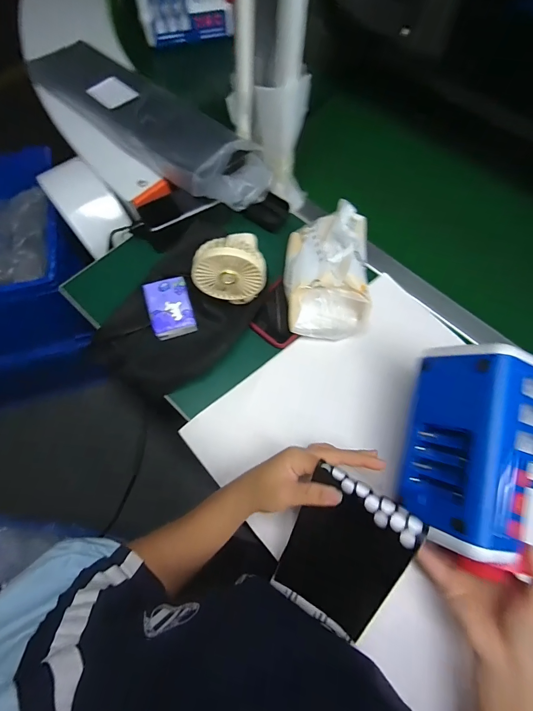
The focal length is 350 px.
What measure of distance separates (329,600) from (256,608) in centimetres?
8.9

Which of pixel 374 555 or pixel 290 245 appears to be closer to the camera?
pixel 374 555

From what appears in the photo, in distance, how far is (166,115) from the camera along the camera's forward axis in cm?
54.8

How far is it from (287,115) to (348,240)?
7.56 inches

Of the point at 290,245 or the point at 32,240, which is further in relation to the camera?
the point at 32,240

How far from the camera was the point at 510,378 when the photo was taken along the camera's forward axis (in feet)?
0.98

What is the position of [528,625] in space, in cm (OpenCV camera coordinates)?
(22.0, 22.6, 29.6)

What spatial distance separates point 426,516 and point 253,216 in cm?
45.7

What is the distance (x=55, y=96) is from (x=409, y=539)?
31.29 inches

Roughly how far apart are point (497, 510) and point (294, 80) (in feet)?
1.65

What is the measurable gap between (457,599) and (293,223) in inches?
20.57

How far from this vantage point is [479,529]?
0.919 ft

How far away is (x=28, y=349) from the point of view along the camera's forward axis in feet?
4.29

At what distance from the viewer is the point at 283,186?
555mm

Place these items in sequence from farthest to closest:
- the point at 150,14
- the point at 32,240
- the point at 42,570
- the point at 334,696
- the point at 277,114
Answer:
the point at 32,240 > the point at 150,14 > the point at 277,114 > the point at 42,570 > the point at 334,696

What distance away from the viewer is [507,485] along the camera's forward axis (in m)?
0.28

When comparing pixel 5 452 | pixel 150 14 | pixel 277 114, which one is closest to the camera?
pixel 277 114

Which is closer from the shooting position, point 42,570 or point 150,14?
point 42,570

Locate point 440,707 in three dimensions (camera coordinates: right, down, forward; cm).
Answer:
(17.5, 35.3, 35.3)

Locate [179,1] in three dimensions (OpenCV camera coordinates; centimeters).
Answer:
(-17.6, -72.0, 71.8)

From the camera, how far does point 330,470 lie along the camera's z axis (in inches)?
12.51

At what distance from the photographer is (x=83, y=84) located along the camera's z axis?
58.0 centimetres

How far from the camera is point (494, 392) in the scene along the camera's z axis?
0.30m
